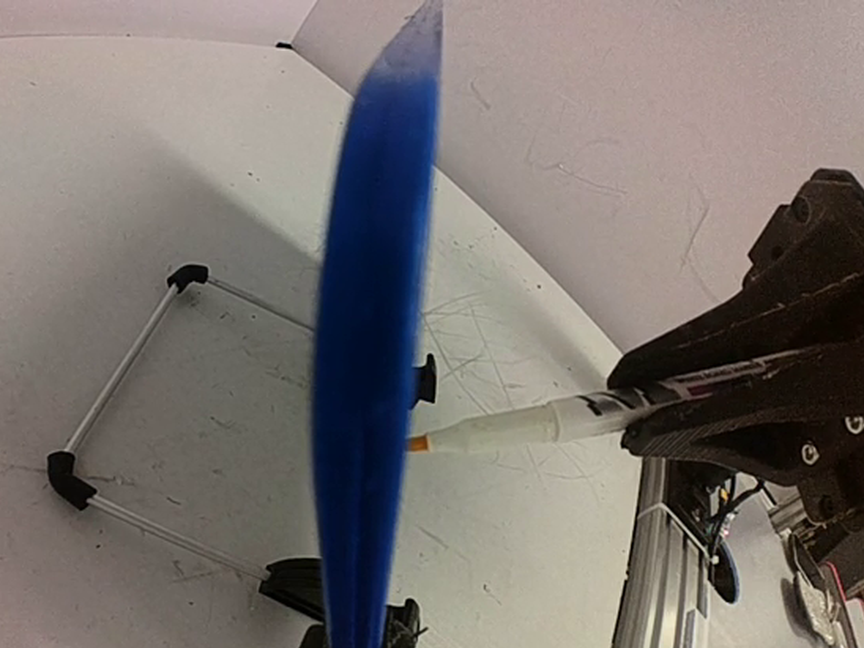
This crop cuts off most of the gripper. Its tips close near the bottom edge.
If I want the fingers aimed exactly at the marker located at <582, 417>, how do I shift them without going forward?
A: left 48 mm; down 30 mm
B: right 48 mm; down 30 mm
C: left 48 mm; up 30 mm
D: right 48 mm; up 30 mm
D: right 48 mm; up 30 mm
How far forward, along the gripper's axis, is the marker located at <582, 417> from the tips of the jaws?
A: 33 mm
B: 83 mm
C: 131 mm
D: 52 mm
A: 33 mm
